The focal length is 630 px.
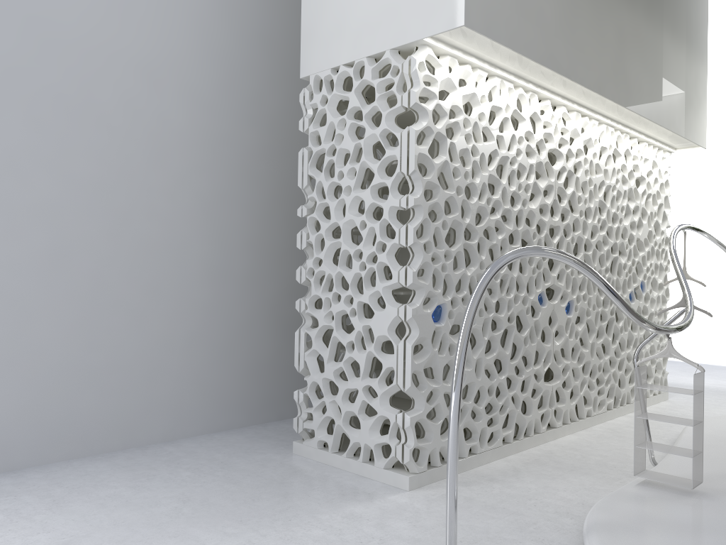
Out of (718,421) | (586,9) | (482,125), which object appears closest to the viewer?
(482,125)

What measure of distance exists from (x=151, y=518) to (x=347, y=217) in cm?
244

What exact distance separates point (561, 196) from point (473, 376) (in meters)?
2.13

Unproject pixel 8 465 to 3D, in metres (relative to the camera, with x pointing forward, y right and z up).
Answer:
(4.60, -2.59, -1.41)

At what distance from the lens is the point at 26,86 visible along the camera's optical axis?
15.3 ft

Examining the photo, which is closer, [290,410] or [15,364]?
[15,364]

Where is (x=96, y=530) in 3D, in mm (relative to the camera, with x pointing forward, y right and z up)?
(3577, -1515, -1466)

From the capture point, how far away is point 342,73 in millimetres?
4888

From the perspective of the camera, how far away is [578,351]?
6.17 meters

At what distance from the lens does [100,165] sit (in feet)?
16.6

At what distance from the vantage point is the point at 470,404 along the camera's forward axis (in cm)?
484

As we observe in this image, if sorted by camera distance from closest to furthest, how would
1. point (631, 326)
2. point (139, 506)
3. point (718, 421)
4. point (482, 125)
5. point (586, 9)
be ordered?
point (139, 506) → point (482, 125) → point (586, 9) → point (718, 421) → point (631, 326)

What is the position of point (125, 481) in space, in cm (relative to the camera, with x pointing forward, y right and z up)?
(443, -168, -147)

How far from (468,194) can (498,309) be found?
1.03 m

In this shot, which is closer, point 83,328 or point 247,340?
point 83,328

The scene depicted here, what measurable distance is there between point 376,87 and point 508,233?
1631 mm

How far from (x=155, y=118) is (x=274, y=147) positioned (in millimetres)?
1278

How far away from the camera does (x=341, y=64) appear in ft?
16.0

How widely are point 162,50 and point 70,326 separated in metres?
2.47

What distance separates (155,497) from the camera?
413 centimetres

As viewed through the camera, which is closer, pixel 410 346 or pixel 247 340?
pixel 410 346

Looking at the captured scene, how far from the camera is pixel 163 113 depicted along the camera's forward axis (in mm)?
5452

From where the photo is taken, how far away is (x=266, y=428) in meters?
6.05
